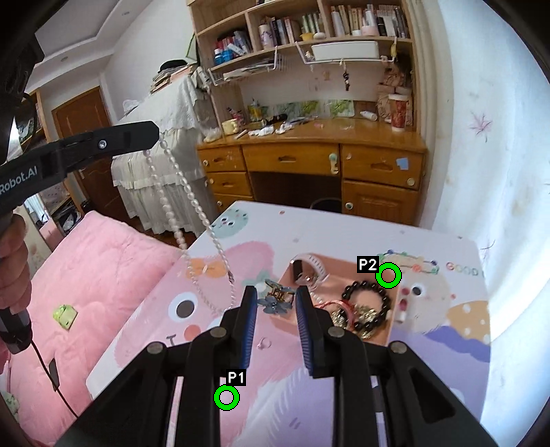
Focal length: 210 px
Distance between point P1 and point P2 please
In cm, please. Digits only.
29.5
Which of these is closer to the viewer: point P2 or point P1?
point P1
